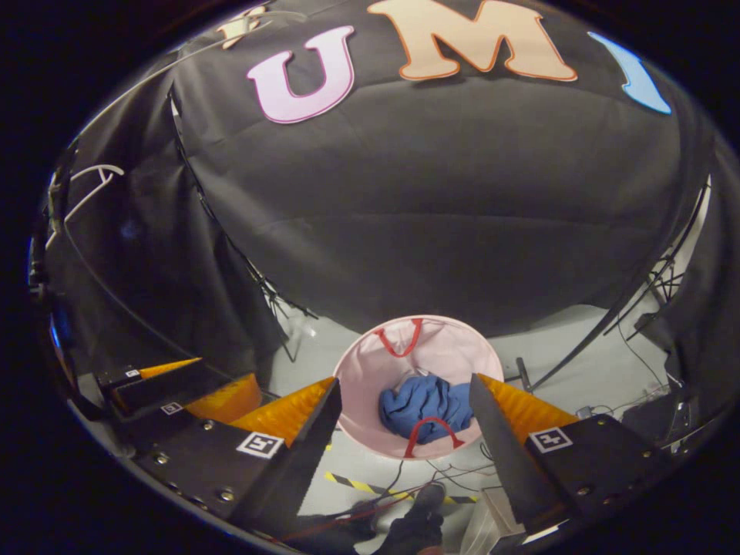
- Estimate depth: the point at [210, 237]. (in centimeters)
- About 67.8 cm.
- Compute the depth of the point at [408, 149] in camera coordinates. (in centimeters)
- Roughly 43.4 cm.
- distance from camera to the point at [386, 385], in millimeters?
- The depth is 648 mm.
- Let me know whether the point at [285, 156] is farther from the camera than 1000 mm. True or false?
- false
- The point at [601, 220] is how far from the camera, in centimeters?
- 36.3 cm, roughly.
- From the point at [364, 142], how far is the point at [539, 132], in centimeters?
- Somewhere around 35.5 cm.
